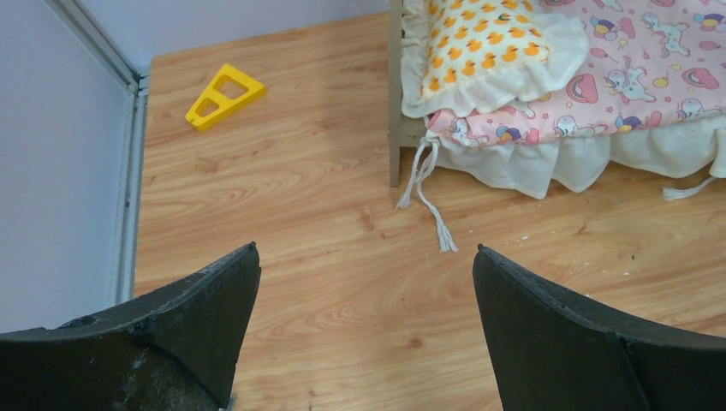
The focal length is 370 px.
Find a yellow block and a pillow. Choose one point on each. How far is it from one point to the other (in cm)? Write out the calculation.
Yellow block: at (228, 104), depth ≈ 59.5 cm
Pillow: at (505, 50), depth ≈ 37.5 cm
Gap in the image plane ≈ 36.7 cm
Depth gap = 59.5 - 37.5 = 22.0 cm
Distance = √(gap in the image plane² + depth gap²) = √(36.7² + 22.0²) = 42.8 cm
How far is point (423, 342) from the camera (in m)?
0.435
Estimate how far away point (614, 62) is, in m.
0.400
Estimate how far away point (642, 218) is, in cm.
48.4
